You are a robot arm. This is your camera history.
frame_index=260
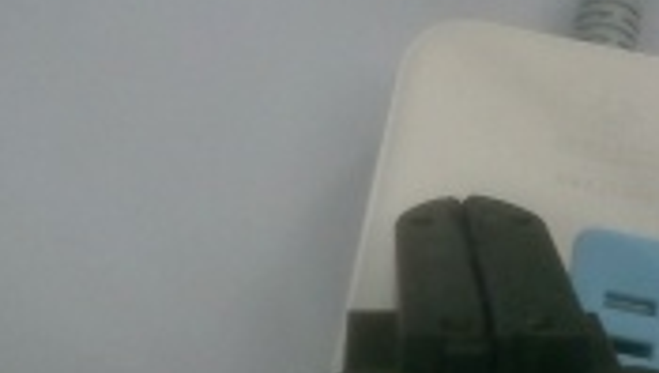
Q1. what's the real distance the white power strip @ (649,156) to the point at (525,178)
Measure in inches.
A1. 0.8

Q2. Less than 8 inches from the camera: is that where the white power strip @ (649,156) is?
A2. Yes

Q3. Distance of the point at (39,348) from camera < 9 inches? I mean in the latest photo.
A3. Yes

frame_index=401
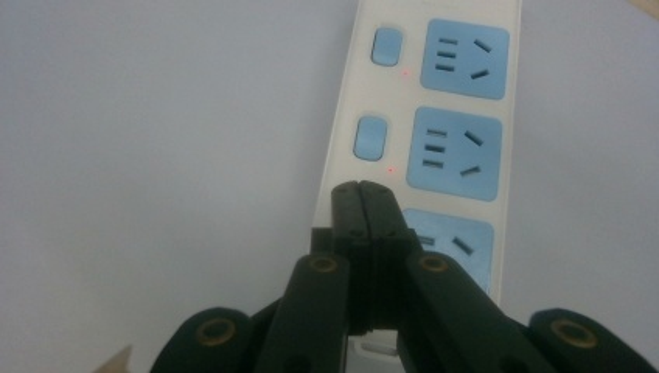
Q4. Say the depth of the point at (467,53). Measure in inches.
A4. 5.7

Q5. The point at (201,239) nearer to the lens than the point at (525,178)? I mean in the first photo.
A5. No

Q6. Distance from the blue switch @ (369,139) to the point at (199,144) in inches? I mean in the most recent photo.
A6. 3.4

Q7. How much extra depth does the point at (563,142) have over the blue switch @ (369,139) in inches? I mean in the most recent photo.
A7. 1.2

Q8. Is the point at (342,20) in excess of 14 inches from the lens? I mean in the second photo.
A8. No

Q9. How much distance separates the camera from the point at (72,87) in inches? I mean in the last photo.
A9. 6.9

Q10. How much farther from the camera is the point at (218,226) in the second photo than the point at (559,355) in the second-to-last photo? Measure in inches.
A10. 3.2

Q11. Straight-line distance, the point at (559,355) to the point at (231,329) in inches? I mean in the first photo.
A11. 3.3

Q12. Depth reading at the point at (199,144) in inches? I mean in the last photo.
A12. 6.6

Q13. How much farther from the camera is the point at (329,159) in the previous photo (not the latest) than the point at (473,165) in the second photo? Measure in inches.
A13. 1.2

